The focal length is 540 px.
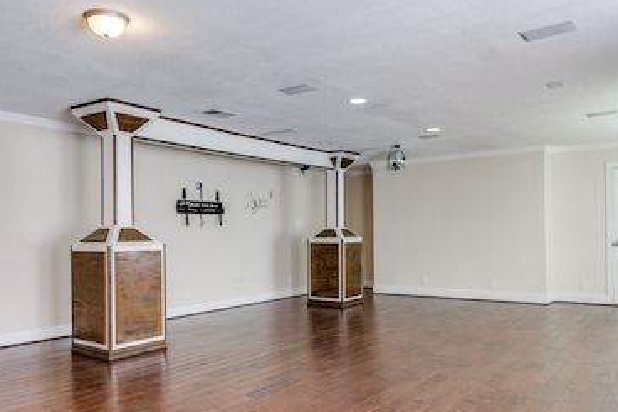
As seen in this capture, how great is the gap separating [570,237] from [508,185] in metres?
1.23

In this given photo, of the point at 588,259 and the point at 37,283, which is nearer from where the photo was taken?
the point at 37,283

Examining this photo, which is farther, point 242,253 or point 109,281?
point 242,253

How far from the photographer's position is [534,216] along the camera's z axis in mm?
8575

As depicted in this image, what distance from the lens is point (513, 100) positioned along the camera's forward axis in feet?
18.2

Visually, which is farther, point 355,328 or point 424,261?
point 424,261

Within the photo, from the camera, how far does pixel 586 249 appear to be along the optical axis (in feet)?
27.7

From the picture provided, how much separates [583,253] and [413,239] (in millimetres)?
2637

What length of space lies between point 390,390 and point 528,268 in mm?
5479

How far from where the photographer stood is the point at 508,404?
360 cm

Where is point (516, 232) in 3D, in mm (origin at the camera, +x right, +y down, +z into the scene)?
(3275, 445, 8719)

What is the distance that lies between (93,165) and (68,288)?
4.94 feet

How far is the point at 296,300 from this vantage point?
364 inches

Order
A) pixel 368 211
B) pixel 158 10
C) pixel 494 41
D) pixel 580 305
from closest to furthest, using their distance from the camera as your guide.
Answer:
pixel 158 10
pixel 494 41
pixel 580 305
pixel 368 211

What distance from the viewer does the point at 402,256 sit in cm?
976

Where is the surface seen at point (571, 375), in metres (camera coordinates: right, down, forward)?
(2.09, 1.36, 4.32)

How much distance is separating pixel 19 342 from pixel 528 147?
750 centimetres

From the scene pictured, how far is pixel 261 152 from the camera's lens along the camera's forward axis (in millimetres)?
7625

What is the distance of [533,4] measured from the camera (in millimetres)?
3283

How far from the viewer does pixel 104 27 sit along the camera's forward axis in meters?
3.22

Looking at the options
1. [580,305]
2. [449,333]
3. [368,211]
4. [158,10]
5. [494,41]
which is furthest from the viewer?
[368,211]

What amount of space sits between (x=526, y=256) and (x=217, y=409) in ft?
21.4

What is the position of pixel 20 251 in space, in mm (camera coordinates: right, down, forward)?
(-3138, 497, 5711)
